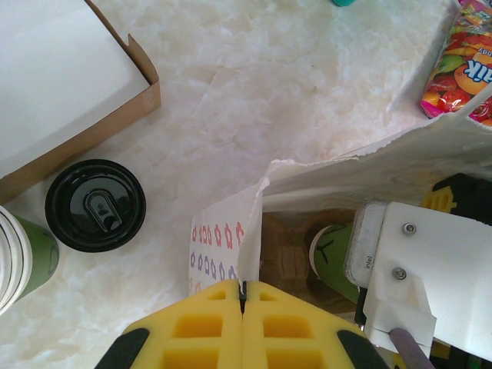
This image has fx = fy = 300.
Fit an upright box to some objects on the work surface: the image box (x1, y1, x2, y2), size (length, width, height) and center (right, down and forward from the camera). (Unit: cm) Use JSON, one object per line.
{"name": "black plastic cup lid", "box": [45, 159, 146, 252], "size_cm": [8.8, 8.6, 3.8], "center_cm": [-14.8, 2.3, 30.4]}

